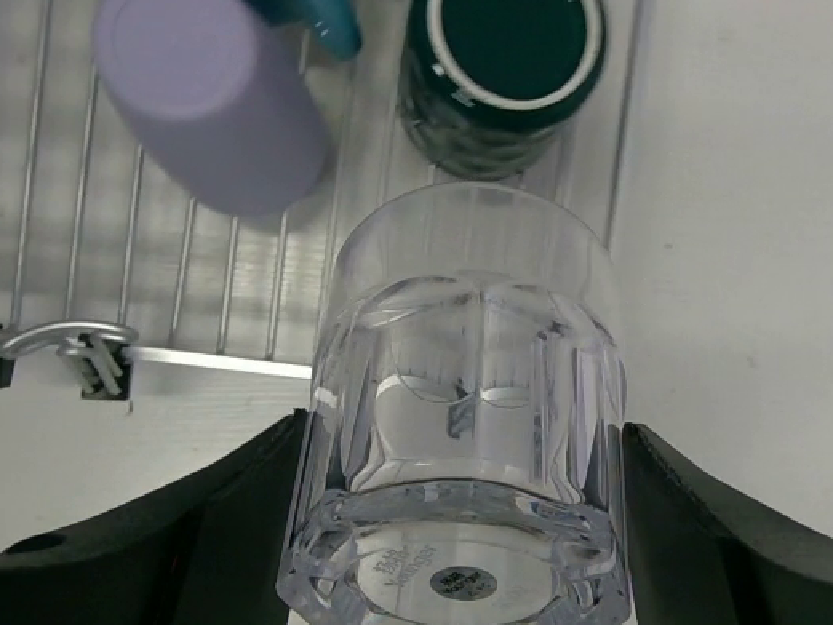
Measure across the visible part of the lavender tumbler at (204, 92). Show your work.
Physical size: about 6.1 cm
Endpoints: (141, 141), (276, 38)
Size in pixels = sqrt((276 - 141)^2 + (141 - 38)^2) = 170 px
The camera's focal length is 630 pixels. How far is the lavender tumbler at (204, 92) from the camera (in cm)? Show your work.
Distance from the camera = focal length * physical size / size in pixels = 630 * 6.1 / 170 = 22.6 cm
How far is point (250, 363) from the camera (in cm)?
29.7
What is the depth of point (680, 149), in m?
0.40
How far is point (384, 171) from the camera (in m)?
0.37
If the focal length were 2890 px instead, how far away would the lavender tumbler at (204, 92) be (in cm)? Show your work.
Distance from the camera = focal length * physical size / size in pixels = 2890 * 6.1 / 170 = 103.7 cm
